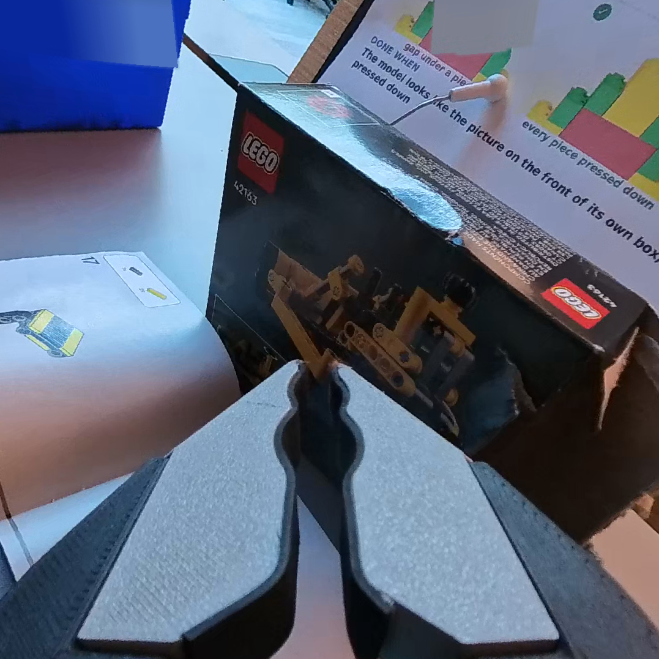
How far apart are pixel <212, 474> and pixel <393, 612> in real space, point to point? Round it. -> ~4 centimeters.
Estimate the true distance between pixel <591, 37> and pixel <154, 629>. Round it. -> ~27 centimeters.
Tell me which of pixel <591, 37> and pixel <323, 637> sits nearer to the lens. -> Pixel <323, 637>.
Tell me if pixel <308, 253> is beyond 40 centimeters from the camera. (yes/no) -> No.
